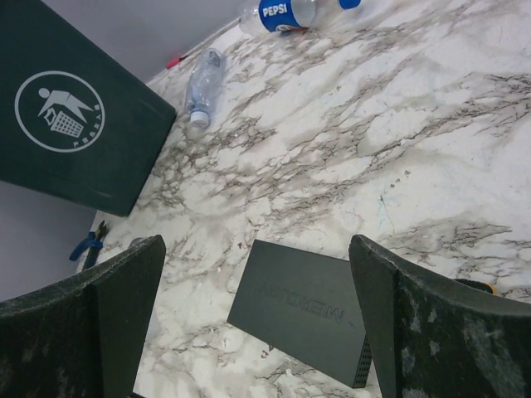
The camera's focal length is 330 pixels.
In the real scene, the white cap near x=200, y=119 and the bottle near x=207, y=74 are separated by 11 centimeters, point to point.
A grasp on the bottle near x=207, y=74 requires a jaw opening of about 6 centimeters.
